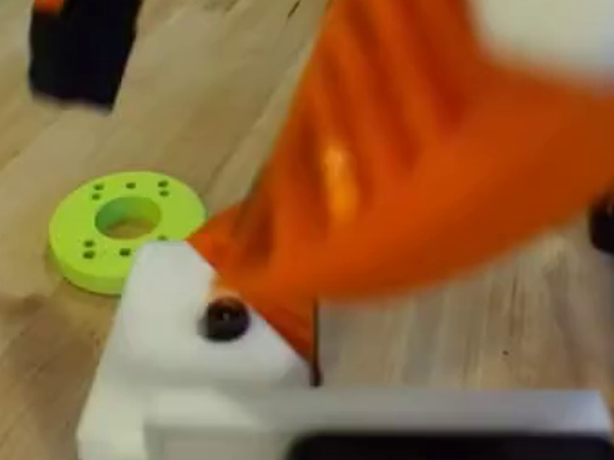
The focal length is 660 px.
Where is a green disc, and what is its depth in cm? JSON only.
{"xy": [131, 209], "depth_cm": 40.1}
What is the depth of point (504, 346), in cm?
35.0
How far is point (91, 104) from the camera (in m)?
0.188
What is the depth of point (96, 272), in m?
0.351
